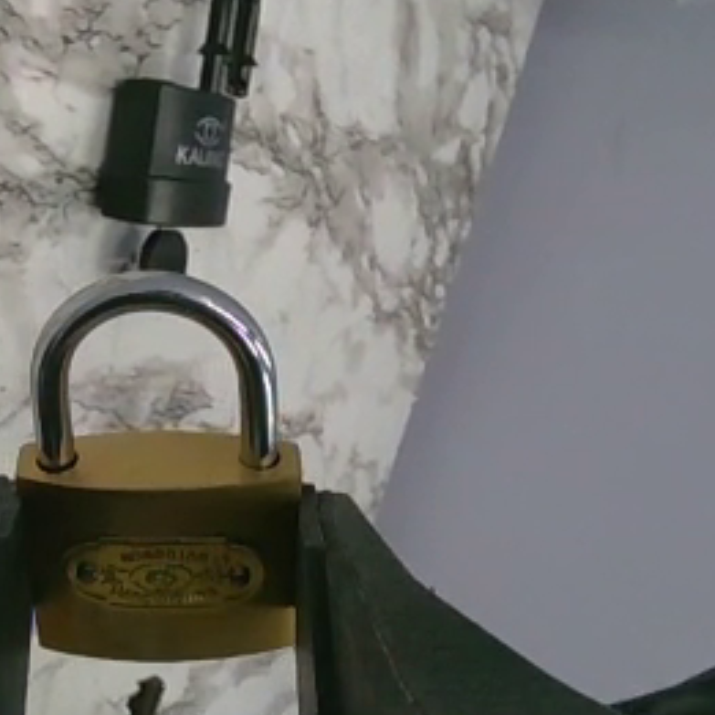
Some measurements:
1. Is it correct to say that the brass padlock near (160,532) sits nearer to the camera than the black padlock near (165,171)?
yes
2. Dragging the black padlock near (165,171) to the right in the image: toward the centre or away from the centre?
toward the centre
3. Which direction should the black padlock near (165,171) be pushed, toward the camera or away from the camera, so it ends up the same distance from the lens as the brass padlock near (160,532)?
toward the camera
